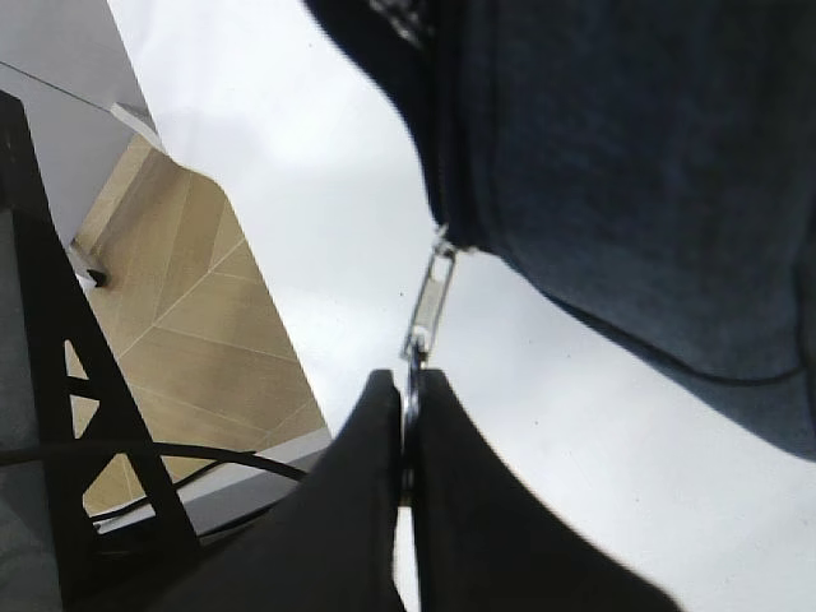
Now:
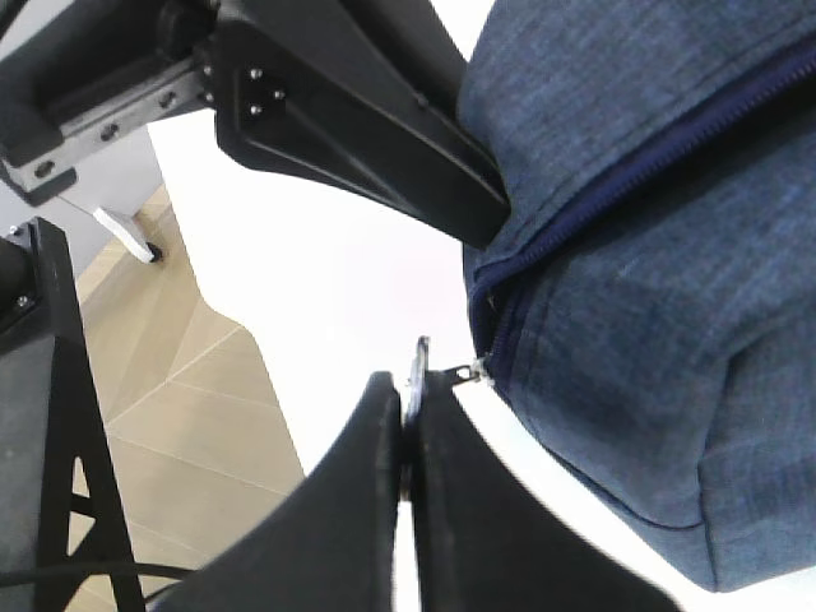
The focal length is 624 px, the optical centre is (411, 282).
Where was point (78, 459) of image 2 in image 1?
[68, 342]
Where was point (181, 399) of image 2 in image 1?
[222, 288]
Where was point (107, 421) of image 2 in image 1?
[157, 313]
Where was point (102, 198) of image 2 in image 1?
[114, 88]
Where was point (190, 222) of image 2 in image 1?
[147, 70]
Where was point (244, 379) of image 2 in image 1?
hidden
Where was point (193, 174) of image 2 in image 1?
[145, 13]
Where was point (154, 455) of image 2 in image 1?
[205, 342]
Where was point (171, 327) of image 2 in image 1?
[203, 217]
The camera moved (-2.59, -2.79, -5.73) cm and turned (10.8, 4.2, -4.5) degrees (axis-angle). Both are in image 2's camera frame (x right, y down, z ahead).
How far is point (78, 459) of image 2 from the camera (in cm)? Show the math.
Same point in image 1: (68, 342)
Lens distortion: small
Without the rotation = (68, 342) rotated by (-10.8, -4.2, 4.5) degrees = (-16, 438)
Shift in x = -16 - 78 = -94 px
Pixels from centre = -16 - 411 = -427 px
Depth = (focal length * move right - pixels from centre * move ahead) / shift = (624 * (-2.59) - (-427) * (-5.73)) / (-94) = (-1616.16 - 2446.71) / (-94) = -4062.87 / (-94) = 43.2 cm
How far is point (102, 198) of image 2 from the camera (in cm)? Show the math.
Same point in image 1: (114, 88)
Lens distortion: small
Without the rotation = (114, 88) rotated by (-10.8, -4.2, 4.5) degrees = (82, 183)
Shift in x = 82 - 102 = -20 px
Pixels from centre = 82 - 411 = -329 px
Depth = (focal length * move right - pixels from centre * move ahead) / shift = (624 * (-2.59) - (-329) * (-5.73)) / (-20) = (-1616.16 - 1885.17) / (-20) = -3501.33 / (-20) = 175.1 cm
